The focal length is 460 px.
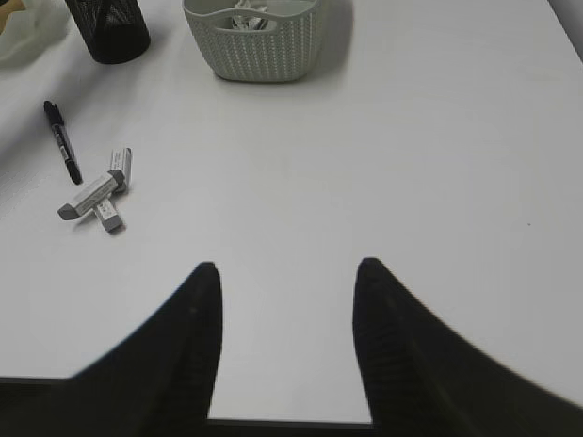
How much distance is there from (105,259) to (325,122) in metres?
0.249

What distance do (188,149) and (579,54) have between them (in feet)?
1.530

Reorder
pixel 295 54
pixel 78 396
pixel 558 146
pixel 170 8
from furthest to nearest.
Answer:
pixel 170 8 > pixel 295 54 > pixel 558 146 > pixel 78 396

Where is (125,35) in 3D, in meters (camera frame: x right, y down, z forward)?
(-0.203, -0.225, 0.562)

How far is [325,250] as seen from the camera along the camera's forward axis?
386 millimetres

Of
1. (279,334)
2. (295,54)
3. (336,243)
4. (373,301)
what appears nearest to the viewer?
(373,301)

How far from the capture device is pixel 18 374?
0.349m

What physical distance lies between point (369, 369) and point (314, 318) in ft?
0.821

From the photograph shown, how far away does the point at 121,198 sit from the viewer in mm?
441

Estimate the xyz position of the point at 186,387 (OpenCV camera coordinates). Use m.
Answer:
(-0.019, 0.031, 0.086)

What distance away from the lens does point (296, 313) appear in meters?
0.357

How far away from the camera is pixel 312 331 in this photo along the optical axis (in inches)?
13.67

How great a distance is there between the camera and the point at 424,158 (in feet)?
1.431

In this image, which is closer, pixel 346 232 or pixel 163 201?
pixel 346 232

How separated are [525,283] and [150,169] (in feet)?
1.144

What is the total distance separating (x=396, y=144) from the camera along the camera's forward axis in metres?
0.451

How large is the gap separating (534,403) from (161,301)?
340 mm

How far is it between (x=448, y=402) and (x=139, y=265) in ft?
1.192

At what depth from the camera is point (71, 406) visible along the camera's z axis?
6.4 centimetres

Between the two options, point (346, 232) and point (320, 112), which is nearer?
point (346, 232)

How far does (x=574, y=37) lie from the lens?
1.813ft

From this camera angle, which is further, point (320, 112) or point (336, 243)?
point (320, 112)

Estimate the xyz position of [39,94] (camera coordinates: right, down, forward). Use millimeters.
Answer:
(-300, -148, 551)
